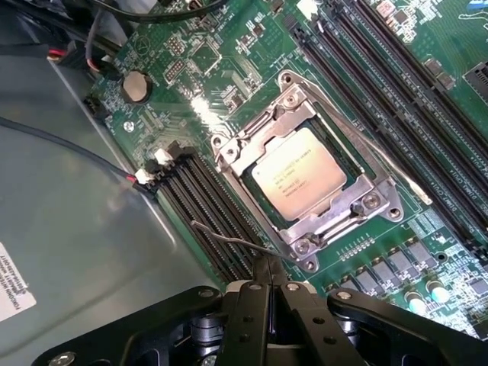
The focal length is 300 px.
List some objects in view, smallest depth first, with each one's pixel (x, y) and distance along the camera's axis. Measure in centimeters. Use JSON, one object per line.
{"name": "black RAM slot", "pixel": [433, 90], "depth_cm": 14.2}
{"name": "black RAM slot", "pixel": [430, 123], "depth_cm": 14.5}
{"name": "black RAM slot", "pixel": [396, 119], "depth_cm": 14.9}
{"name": "black RAM slot", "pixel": [368, 120], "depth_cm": 15.5}
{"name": "metal CPU socket bracket", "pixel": [300, 100], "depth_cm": 16.4}
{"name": "black cable", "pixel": [179, 16], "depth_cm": 16.4}
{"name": "black cable", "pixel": [29, 49], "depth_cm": 16.7}
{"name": "silver CPU processor", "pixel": [296, 173], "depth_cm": 16.8}
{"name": "black cable", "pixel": [94, 29], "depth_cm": 17.9}
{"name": "green motherboard", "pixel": [209, 76], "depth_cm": 18.6}
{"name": "black RAM slot", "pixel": [194, 191], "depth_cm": 19.9}
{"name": "black cable", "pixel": [57, 20], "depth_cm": 22.0}

